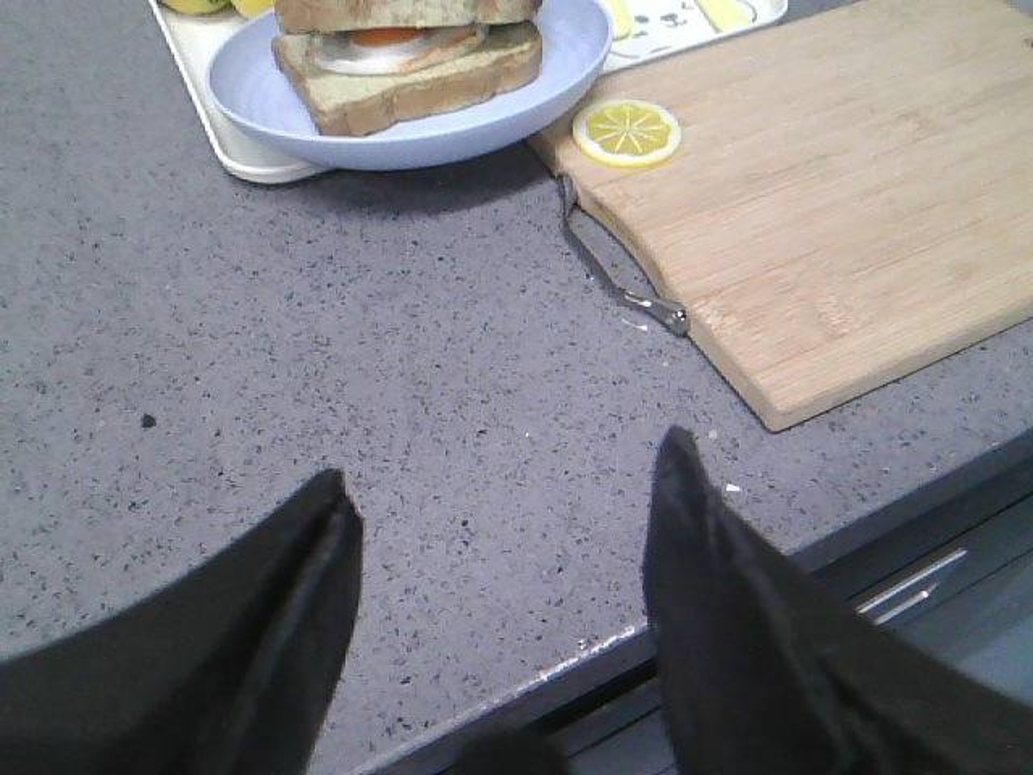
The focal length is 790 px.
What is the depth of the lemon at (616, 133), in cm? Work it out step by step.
Actual span ≈ 5.7 cm
Opposite edges: (573, 133), (680, 133)
Span in pixels = 680 - 573 = 107 px
Distance = focal length × actual span / span in pixels = 790 × 5.7 / 107 = 42.1 cm
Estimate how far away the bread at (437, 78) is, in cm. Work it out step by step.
Actual span ≈ 13.4 cm
Opposite edges: (295, 86), (538, 73)
Span in pixels = √((538 - 295)² + (86 - 73)²) = 243 px
Distance = focal length × actual span / span in pixels = 790 × 13.4 / 243 = 43.6 cm
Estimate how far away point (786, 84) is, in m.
0.456
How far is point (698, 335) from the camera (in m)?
0.346
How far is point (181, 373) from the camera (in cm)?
34.9
